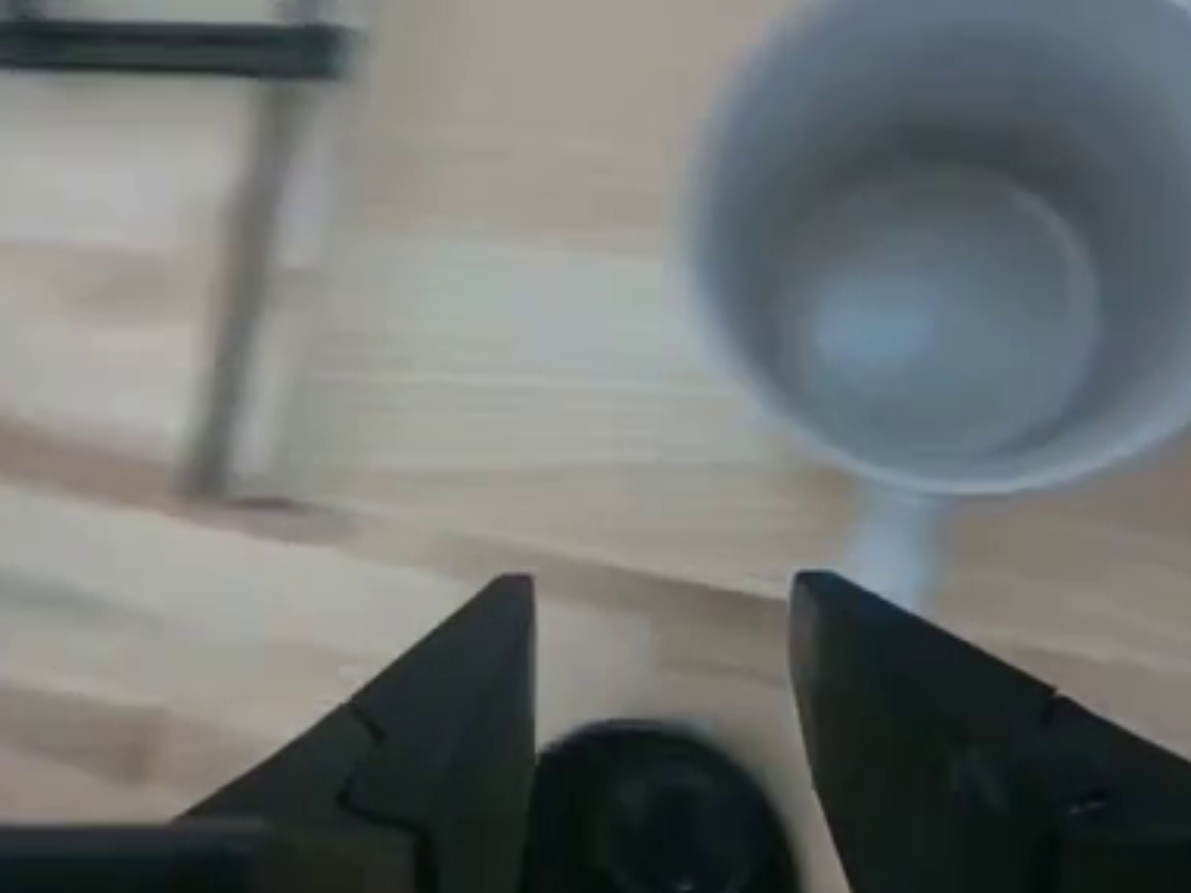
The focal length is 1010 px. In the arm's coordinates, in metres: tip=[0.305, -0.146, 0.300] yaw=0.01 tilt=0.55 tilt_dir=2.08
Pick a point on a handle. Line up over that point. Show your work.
Handle: at (890, 542)
Where the gripper would land: (812, 566)
Gap right in the picture ≈ 0.028 m
Gap up in the picture ≈ 0.009 m
Picture right, in the arm's axes = (cos(yaw), sin(yaw)) = (cos(0.01), sin(0.01)) = (1.000, 0.010)
Picture up, in the arm's axes = (-sin(yaw), cos(yaw)) = (-0.010, 1.000)
Move = gap right * picture right + gap up * picture up = 0.028 * (1.000, 0.010) + 0.009 * (-0.010, 1.000) = (0.028, 0.009) m
New position = tip + move = (0.305, -0.146) + (0.028, 0.009) = (0.333, -0.137) m
Distance to move = sqrt(0.028^2 + 0.009^2) = 0.029 m
Lined up before the move (within 0.02 m)? 0.029 >= 0.02, so no
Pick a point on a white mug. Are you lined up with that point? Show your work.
White mug: at (993, 213)
Where the gripper would land: (812, 566)
Gap right in the picture ≈ 0.057 m
Gap up in the picture ≈ 0.095 m
Picture right, in the arm's axes = (cos(yaw), sin(yaw)) = (cos(0.01), sin(0.01)) = (1.000, 0.010)
Picture up, in the arm's axes = (-sin(yaw), cos(yaw)) = (-0.010, 1.000)
Move = gap right * picture right + gap up * picture up = 0.057 * (1.000, 0.010) + 0.095 * (-0.010, 1.000) = (0.056, 0.096) m
New position = tip + move = (0.305, -0.146) + (0.056, 0.096) = (0.361, -0.050) m
Distance to move = sqrt(0.056^2 + 0.096^2) = 0.111 m
Lined up (within 0.02 m)? 0.111 >= 0.02, so no
